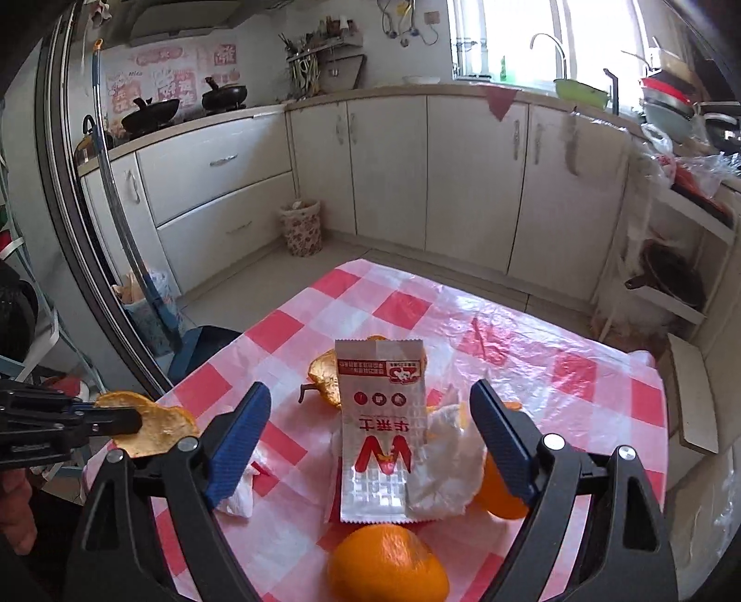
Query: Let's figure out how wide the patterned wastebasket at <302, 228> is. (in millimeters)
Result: Approximately 198 millimeters.
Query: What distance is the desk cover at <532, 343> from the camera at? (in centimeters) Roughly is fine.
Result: The desk cover at <532, 343> sits about 28 centimeters away.
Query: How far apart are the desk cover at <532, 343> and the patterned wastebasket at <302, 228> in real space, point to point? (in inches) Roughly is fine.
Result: Just about 48 inches.
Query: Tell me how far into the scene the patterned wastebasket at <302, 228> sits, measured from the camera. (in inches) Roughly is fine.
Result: Approximately 51 inches.
